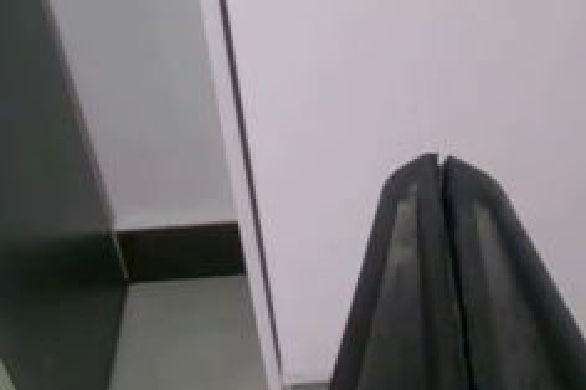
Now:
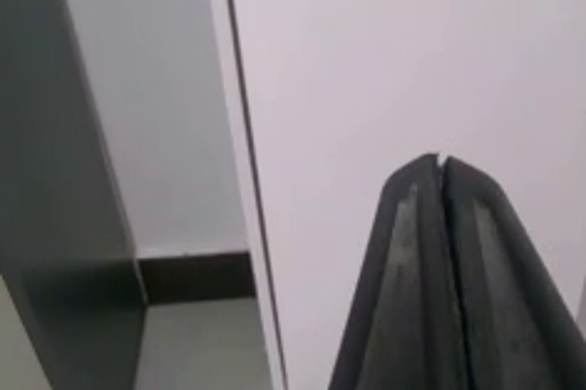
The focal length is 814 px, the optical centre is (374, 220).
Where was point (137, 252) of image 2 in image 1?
[116, 222]
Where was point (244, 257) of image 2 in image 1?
[235, 232]
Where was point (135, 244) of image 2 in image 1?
[113, 214]
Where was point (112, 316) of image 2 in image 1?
[86, 295]
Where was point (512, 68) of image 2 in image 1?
out of view
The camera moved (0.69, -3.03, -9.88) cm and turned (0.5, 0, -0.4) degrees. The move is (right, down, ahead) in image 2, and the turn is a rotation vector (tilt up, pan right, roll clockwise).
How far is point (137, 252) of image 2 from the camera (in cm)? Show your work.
Same point in image 1: (116, 222)
Lens distortion: small
Corrected for the turn = (116, 222) rotated by (-0.5, 0, 0.4) degrees = (116, 227)
Disparity in y = 227 - 252 = -25 px
Pixels from centre = 227 - 220 = 7 px
Depth = (focal length * move down - pixels from centre * move ahead) / disparity = (814 * (-3.03) - 7 * (-9.88)) / (-25) = (-2466.42 - (-69.16)) / (-25) = -2397.26 / (-25) = 95.9 cm
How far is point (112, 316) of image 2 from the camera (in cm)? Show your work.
Same point in image 1: (86, 295)
Lens distortion: small
Corrected for the turn = (86, 295) rotated by (-0.5, 0, 0.4) degrees = (85, 300)
Disparity in x = 85 - 112 = -27 px
Pixels from centre = 85 - 374 = -289 px
Depth = (focal length * move right - pixels from centre * move ahead) / disparity = (814 * 0.69 - (-289) * (-9.88)) / (-27) = (561.66 - 2855.32) / (-27) = -2293.66 / (-27) = 85.0 cm
